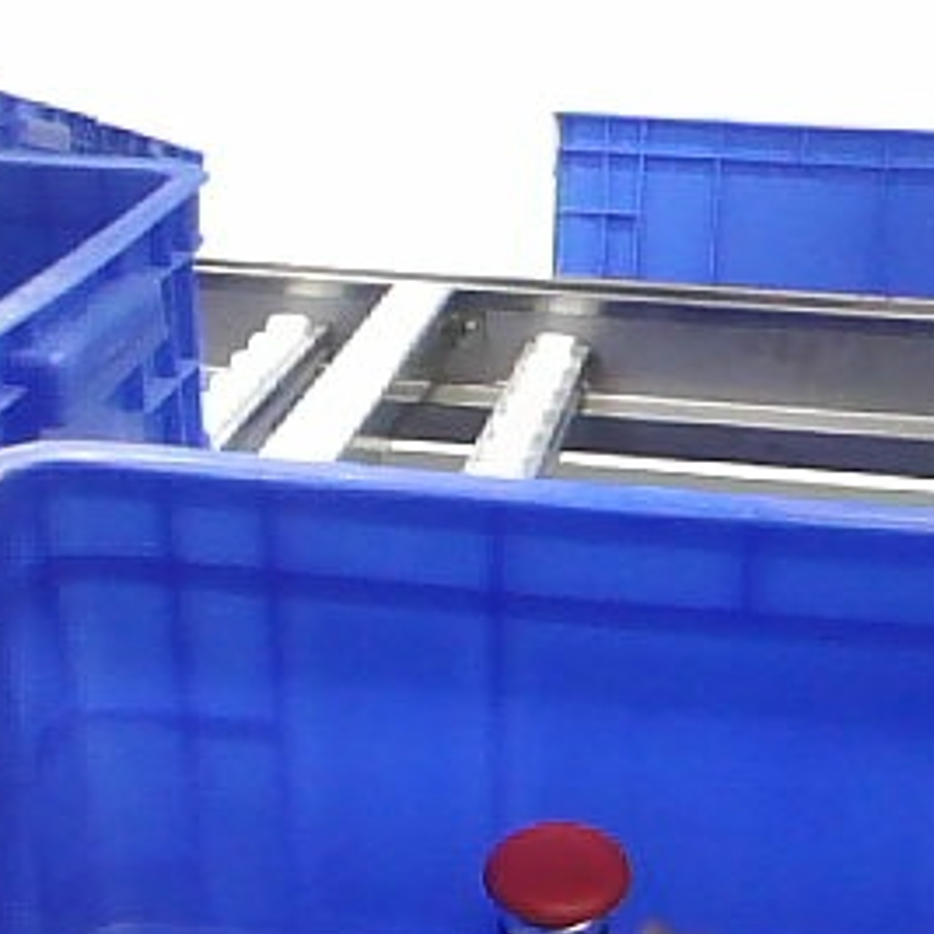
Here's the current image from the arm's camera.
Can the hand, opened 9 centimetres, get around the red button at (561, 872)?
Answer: Yes
